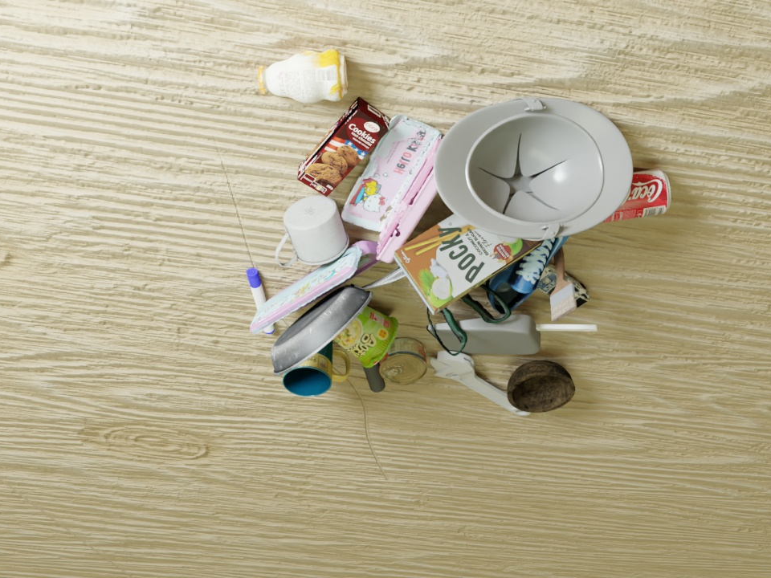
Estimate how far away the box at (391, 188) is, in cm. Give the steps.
Edge pixels: (442, 136), (376, 252)
Actual span across the line of sight ≈ 18.7 cm
Span in pixels = √((442 − 376)² + (252 − 136)²) = 133 px
Focal length ≈ 740 px
Distance from the camera = focal length × actual span ÷ span in pixels = 740 × 18.7 ÷ 133 = 104.0 cm
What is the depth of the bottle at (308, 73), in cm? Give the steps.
Edge pixels: (258, 80), (347, 74)
Actual span across the line of sight ≈ 11.0 cm
Span in pixels = √((347 − 258)² + (80 − 74)²) = 89 px
Distance from the camera = focal length × actual span ÷ span in pixels = 740 × 11.0 ÷ 89 = 91.5 cm
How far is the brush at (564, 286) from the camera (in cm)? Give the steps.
Edge pixels: (559, 250), (564, 316)
Actual span across the line of sight ≈ 9.8 cm
Span in pixels = √((564 − 559)² + (316 − 250)²) = 66 px
Distance from the camera = focal length × actual span ÷ span in pixels = 740 × 9.8 ÷ 66 = 109.9 cm
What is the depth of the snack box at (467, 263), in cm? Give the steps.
Edge pixels: (433, 312), (539, 241)
Actual span across the line of sight ≈ 18.0 cm
Span in pixels = √((539 − 433)² + (312 − 241)²) = 128 px
Distance from the camera = focal length × actual span ÷ span in pixels = 740 × 18.0 ÷ 128 = 104.1 cm
